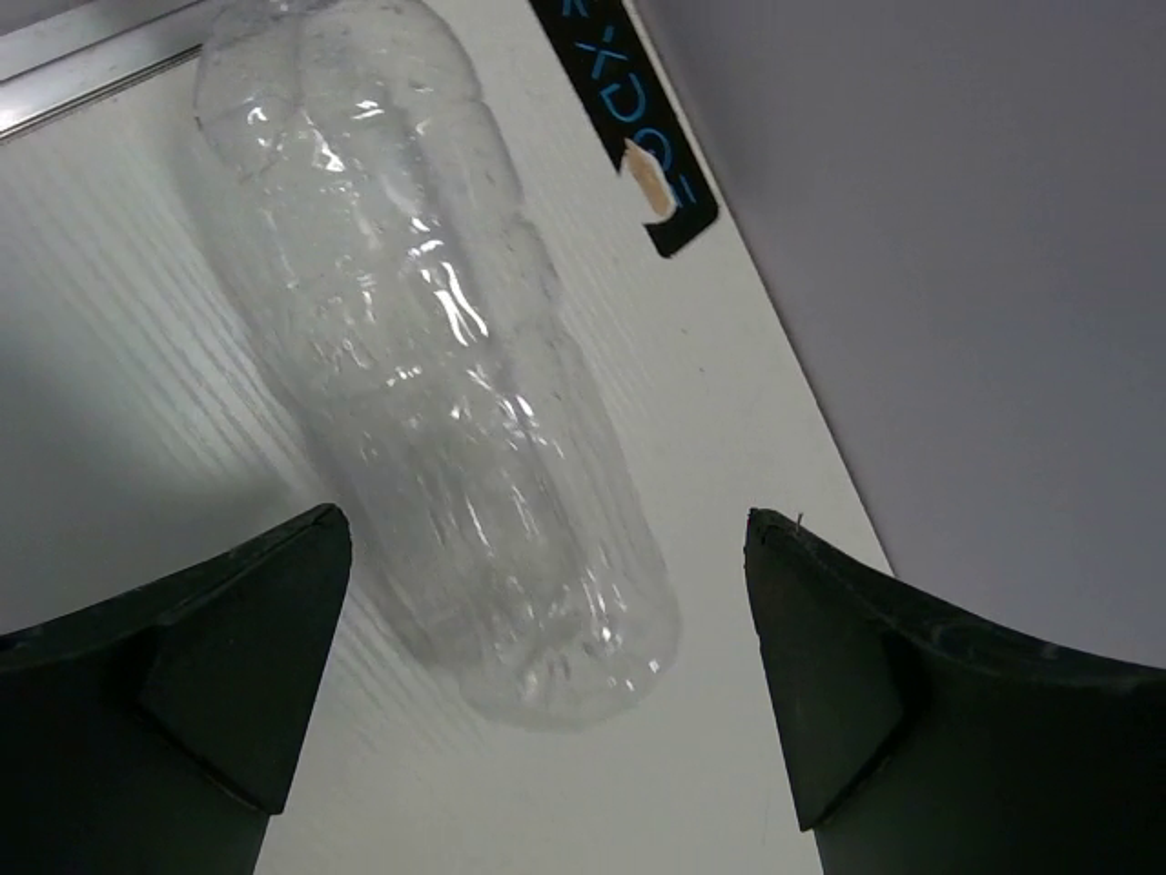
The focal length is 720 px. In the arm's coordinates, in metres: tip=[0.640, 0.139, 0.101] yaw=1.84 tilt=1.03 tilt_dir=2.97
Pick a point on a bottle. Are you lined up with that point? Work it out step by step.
Bottle: pixel (403, 292)
Where the gripper would land, going straight down: (409, 502)
Offset right in the picture ≈ -0.003 m
Offset up in the picture ≈ 0.060 m
Picture right, in the arm's axes = (cos(yaw), sin(yaw)) = (cos(1.84), sin(1.84)) = (-0.266, 0.964)
Picture up, in the arm's axes = (-sin(yaw), cos(yaw)) = (-0.964, -0.266)
Move = offset right × picture right + offset up × picture up = -0.003 × (-0.266, 0.964) + 0.060 × (-0.964, -0.266) = (-0.057, -0.019) m
New position = tip + move = (0.640, 0.139) + (-0.057, -0.019) = (0.583, 0.120) m
Distance to move = √((-0.057)² + (-0.019)²) = 0.060 m
Lined up (within 0.02 m)? 0.060 ≥ 0.02, so no
